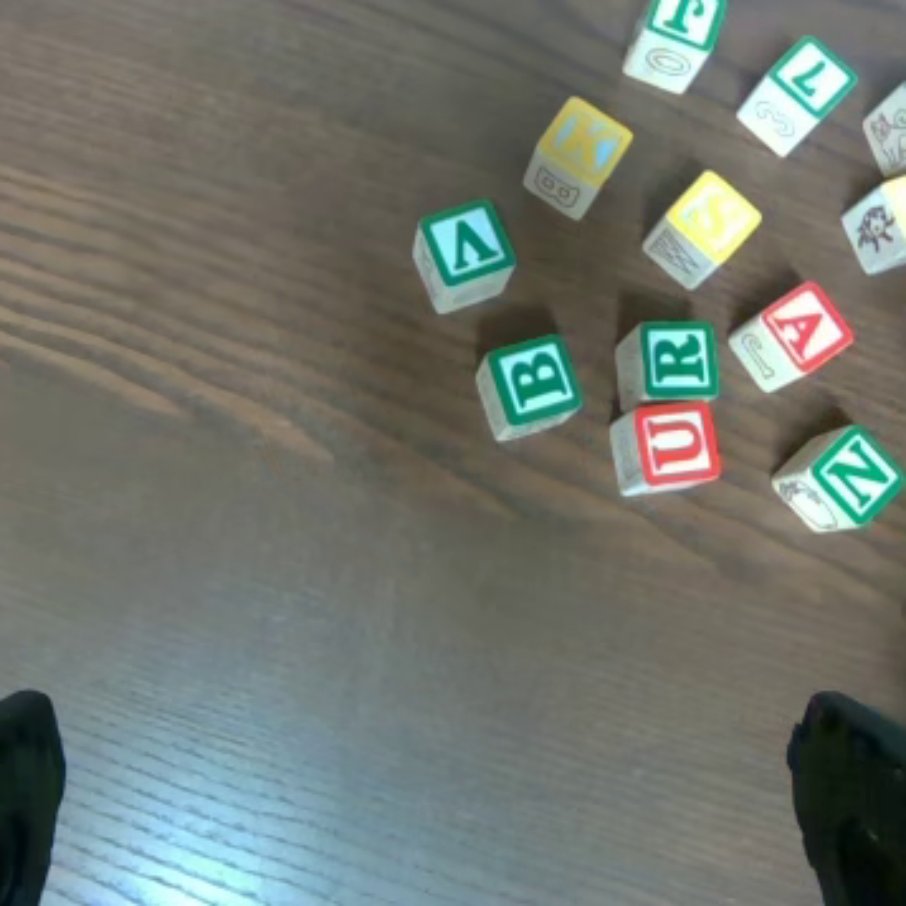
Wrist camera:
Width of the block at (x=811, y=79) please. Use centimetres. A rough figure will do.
About 3 cm.
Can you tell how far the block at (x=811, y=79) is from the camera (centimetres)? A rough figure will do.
Depth: 34 cm.
